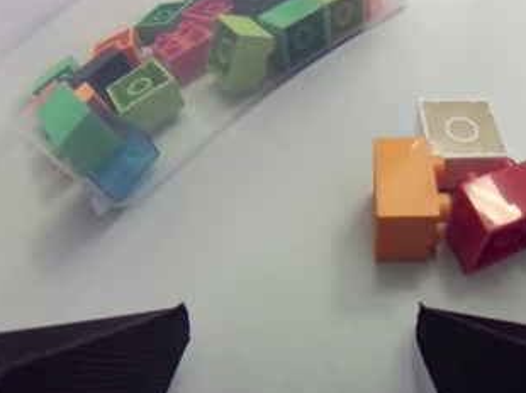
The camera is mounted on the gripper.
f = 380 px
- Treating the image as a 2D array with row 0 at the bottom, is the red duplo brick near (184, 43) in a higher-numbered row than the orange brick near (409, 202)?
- yes
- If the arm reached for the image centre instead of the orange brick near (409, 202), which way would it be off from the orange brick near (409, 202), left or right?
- left
